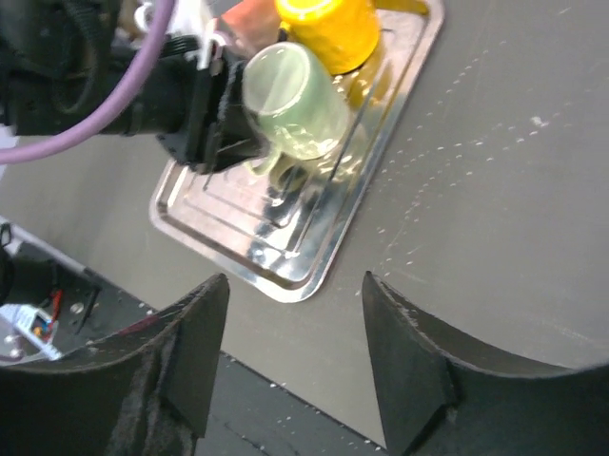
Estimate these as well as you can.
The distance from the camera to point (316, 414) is 13.6 inches.
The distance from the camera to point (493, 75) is 13.5 inches.
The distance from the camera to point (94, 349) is 3.0 inches.
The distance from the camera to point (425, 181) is 13.7 inches.
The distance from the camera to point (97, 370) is 2.2 inches.
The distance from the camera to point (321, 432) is 13.4 inches.
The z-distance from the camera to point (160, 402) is 3.0 inches.
